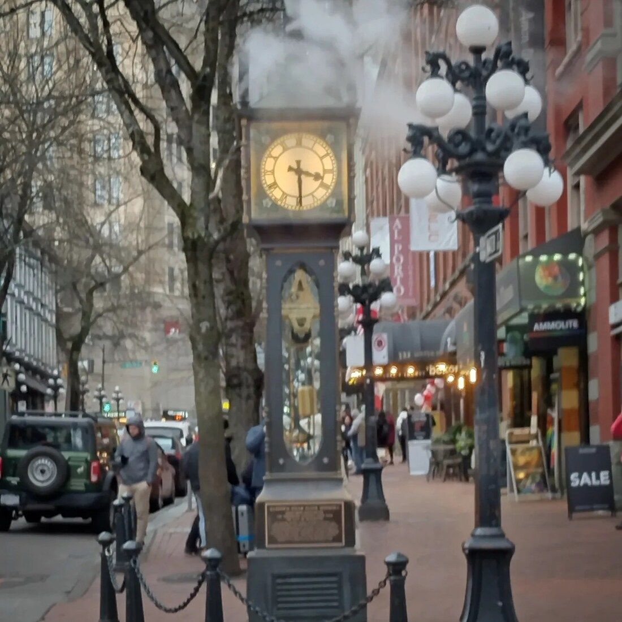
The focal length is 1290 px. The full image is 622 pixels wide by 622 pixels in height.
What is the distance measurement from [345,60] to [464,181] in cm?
325

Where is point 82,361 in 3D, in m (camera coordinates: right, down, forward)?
(-13.54, 2.97, 76.44)

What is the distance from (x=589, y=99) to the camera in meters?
21.6

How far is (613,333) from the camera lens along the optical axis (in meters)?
20.4

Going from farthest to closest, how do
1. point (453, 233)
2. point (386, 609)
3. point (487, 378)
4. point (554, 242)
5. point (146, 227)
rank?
point (146, 227) > point (453, 233) > point (554, 242) > point (386, 609) > point (487, 378)

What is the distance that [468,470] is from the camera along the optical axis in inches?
1207

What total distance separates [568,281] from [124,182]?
16348 mm

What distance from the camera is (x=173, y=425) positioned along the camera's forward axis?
34.4m

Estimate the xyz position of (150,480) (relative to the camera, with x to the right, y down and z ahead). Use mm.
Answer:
(-2139, 2267, 17188)

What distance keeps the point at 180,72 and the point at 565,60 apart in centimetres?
698

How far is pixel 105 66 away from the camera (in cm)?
1375

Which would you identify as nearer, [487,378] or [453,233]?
[487,378]

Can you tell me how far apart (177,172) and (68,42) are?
48.7m

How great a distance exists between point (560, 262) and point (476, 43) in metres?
12.2

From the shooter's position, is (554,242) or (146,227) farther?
(146,227)

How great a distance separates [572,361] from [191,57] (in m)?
8.96

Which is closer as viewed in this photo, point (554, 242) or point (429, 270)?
point (554, 242)

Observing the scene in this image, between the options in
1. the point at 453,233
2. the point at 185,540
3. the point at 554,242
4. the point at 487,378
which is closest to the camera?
the point at 487,378

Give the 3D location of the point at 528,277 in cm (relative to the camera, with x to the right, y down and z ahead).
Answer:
(364, -55, 2156)

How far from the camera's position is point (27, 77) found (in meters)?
22.0

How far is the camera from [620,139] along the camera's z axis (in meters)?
19.2

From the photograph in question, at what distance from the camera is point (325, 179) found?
10258 millimetres

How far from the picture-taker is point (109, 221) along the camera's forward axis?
4150 centimetres
